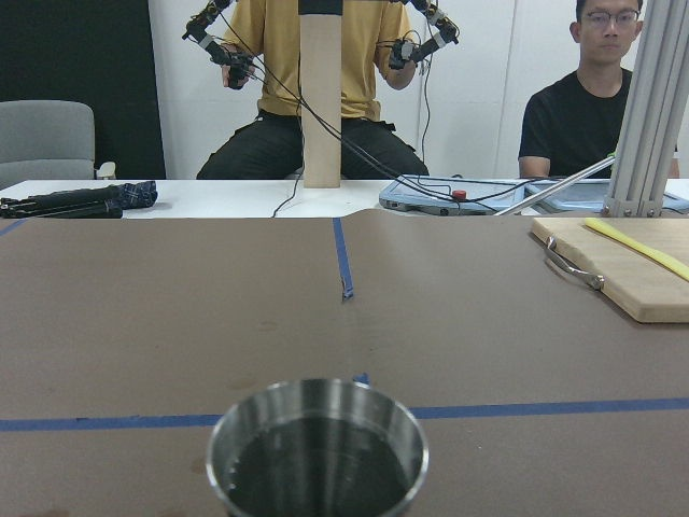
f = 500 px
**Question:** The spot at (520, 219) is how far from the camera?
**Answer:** Somewhere near 67 centimeters.

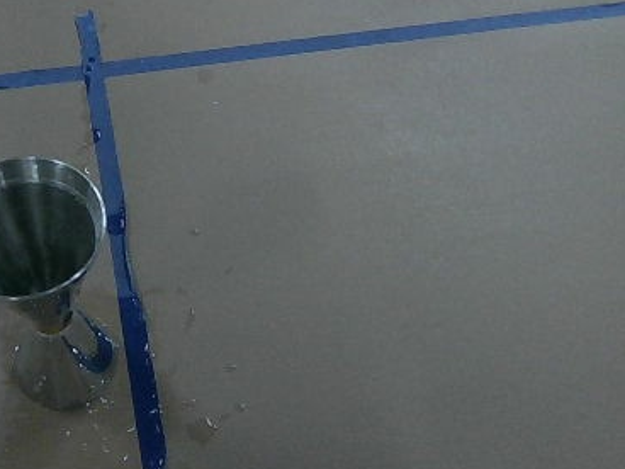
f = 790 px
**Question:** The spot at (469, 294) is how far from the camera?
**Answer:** Somewhere near 37 centimeters.

